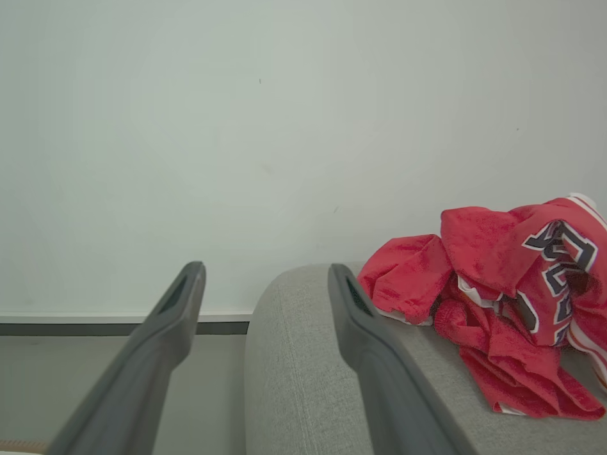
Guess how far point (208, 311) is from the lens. 74.7 centimeters, roughly.
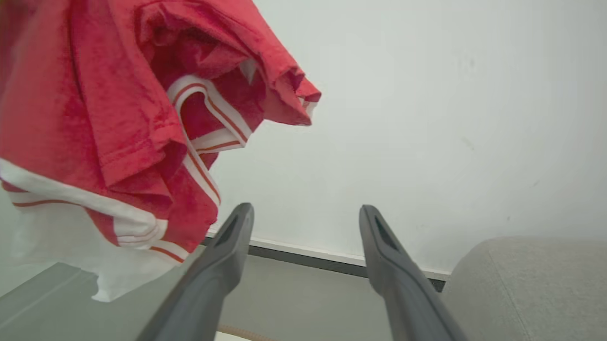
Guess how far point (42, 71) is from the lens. 15.4 centimeters, roughly.
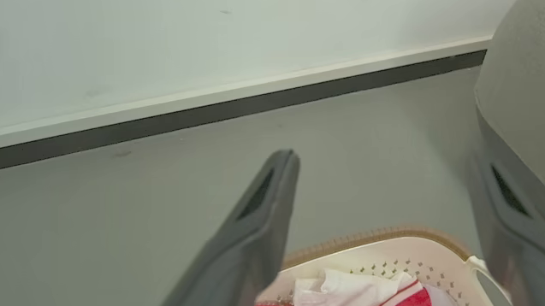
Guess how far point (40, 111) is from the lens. 66.5 centimeters, roughly.
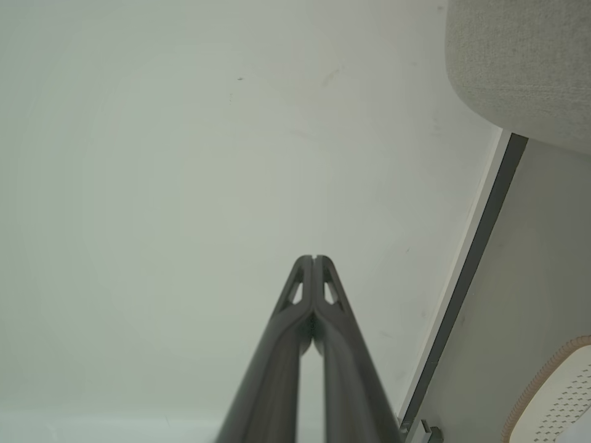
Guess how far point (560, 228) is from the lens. 50.8 centimeters, roughly.
